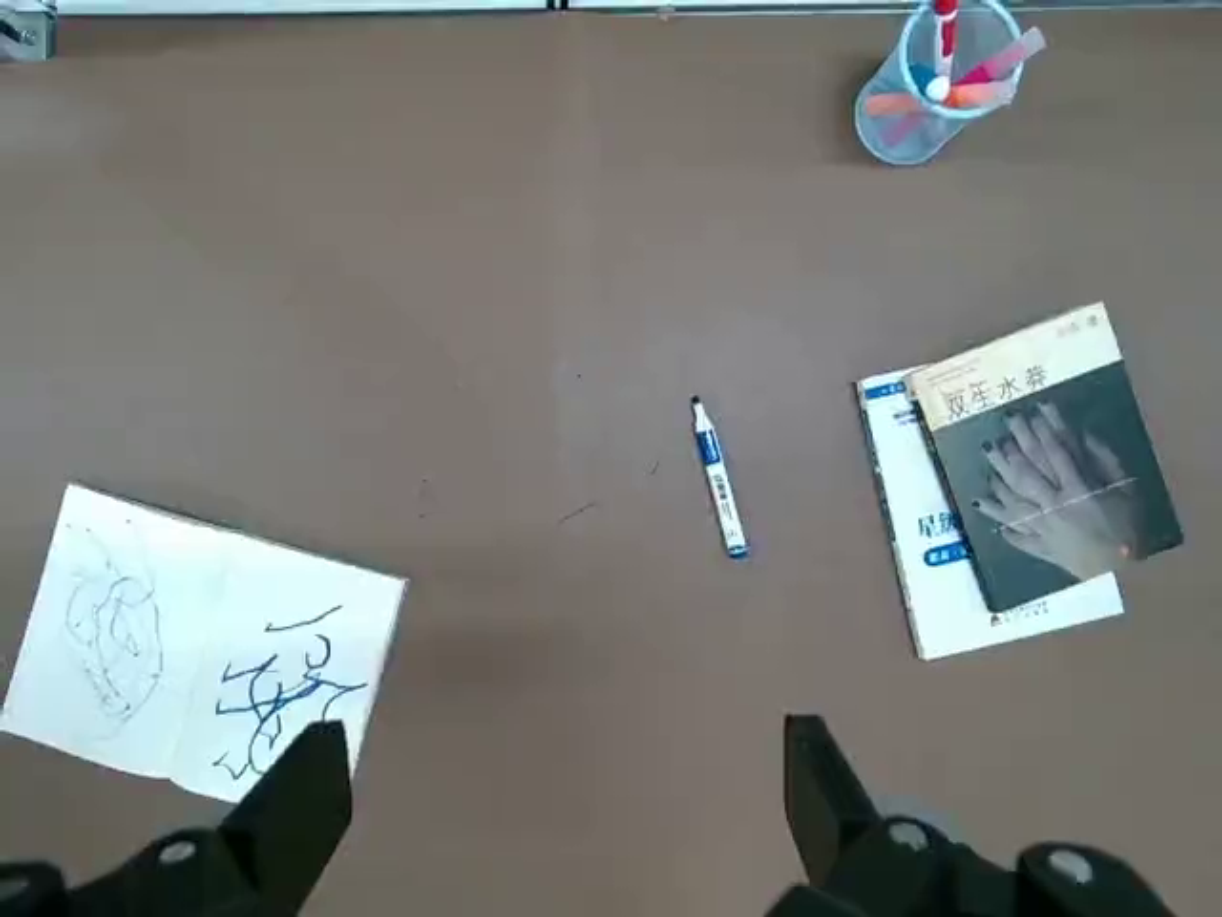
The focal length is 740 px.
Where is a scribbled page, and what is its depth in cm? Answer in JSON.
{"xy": [121, 629], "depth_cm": 60.0}
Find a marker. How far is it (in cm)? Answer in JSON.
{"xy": [707, 438], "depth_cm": 61.0}
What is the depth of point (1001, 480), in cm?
59.2
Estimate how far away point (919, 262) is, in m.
0.616
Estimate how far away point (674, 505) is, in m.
0.615
